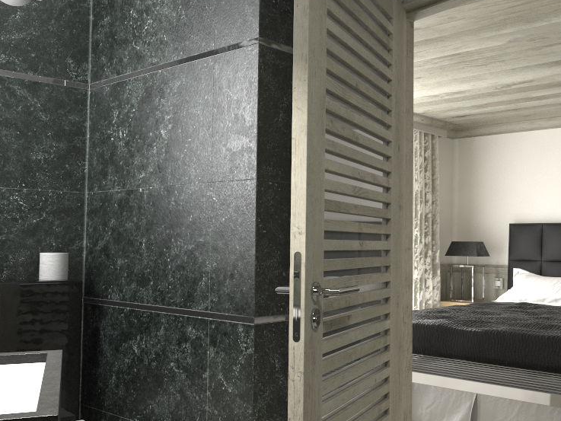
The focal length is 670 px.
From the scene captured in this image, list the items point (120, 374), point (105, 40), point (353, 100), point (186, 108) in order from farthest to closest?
point (105, 40), point (120, 374), point (186, 108), point (353, 100)

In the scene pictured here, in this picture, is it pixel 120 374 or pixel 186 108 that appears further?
pixel 120 374

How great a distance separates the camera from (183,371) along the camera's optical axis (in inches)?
117

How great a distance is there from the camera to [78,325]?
3378 mm

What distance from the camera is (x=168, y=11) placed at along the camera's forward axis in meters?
3.19

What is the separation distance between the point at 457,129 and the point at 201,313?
5.78 m

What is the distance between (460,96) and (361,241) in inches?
165

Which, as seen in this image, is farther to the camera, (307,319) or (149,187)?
(149,187)

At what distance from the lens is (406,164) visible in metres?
3.01

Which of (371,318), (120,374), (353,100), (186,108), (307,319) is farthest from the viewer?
(120,374)

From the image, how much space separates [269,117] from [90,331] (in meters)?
1.60

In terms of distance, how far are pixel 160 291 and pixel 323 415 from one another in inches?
49.7

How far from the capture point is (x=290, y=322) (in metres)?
2.01

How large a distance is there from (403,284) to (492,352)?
188cm

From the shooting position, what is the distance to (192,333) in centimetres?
295

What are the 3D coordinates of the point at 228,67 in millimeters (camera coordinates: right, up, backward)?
(-211, 600, -2848)

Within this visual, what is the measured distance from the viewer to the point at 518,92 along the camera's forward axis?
5.93 meters

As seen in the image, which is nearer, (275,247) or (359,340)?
(359,340)

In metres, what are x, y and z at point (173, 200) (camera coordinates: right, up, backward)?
(-0.48, 0.04, -3.10)

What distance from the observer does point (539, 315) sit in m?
5.31

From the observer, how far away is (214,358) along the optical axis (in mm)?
2831

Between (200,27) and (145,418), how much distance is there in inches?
70.8

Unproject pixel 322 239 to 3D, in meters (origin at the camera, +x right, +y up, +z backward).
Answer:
(0.13, -0.09, -2.11)
